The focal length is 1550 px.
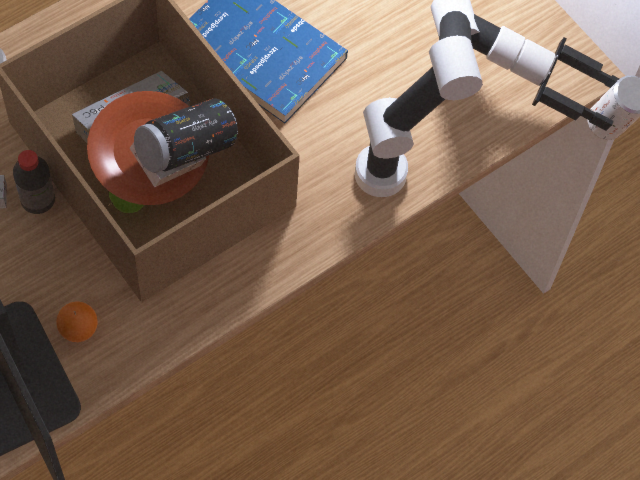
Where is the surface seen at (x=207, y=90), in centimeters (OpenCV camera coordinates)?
(-18.7, -24.8, 257.2)

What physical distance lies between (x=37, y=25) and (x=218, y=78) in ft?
1.253

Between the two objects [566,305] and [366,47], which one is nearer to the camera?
[366,47]

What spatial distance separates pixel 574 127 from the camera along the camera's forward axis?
292.0cm

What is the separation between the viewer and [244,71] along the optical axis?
2.607 m

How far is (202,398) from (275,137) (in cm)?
103.9

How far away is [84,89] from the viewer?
2.605m

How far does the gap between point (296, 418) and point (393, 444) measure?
21.3cm

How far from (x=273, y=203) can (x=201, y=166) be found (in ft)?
0.425

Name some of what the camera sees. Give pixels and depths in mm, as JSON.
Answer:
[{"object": "book", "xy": [270, 51], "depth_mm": 2628}, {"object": "can", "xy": [618, 107], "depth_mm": 2458}]

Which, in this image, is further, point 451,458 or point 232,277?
point 451,458

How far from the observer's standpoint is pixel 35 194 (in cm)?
244.1

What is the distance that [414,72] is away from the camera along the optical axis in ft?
8.705

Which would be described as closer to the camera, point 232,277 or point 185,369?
point 232,277

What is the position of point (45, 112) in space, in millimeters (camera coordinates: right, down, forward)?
(-458, -213, 2581)

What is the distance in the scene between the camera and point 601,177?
11.761ft

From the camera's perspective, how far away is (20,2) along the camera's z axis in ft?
12.232

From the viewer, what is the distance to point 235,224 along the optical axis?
2.429 m
